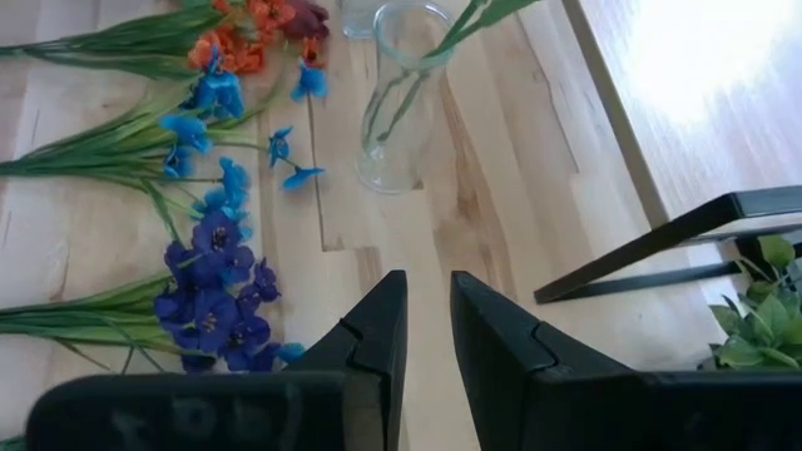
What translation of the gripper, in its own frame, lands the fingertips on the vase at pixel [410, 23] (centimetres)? 0.4 cm to the left, 8.0 cm up and 15.3 cm forward
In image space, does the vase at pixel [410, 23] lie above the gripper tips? yes
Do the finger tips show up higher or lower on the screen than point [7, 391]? higher
